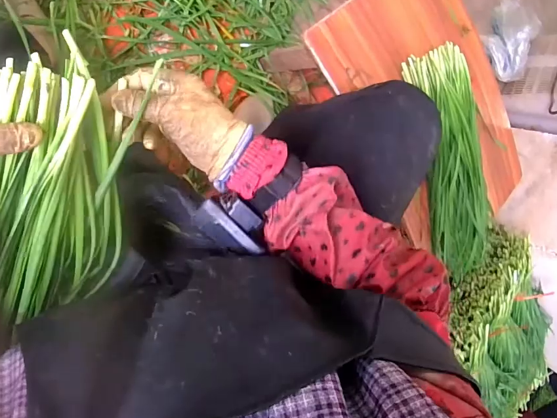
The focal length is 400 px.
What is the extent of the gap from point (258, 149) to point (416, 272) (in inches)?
7.00

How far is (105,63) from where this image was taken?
669 millimetres

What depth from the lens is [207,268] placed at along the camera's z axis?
0.29 m

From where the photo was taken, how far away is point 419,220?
70.8 centimetres

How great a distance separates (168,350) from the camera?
22.3 centimetres

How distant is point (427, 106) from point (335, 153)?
132 mm

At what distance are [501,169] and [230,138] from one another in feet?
2.45

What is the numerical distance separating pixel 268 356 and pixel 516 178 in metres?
0.88

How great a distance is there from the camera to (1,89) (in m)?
0.24

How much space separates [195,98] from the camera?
315 mm

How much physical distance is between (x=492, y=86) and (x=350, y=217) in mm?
625

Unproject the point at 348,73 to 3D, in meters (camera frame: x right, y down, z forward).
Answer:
(0.115, -0.198, 0.581)

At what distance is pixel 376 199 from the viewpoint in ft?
1.47

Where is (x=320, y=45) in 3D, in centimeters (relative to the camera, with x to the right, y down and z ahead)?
(7.2, -23.4, 55.5)

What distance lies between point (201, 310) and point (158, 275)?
0.15 metres

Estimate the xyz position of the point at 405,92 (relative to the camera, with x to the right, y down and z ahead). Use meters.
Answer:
(0.156, -0.132, 0.447)

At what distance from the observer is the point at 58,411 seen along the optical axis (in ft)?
0.60

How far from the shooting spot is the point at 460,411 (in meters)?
0.23
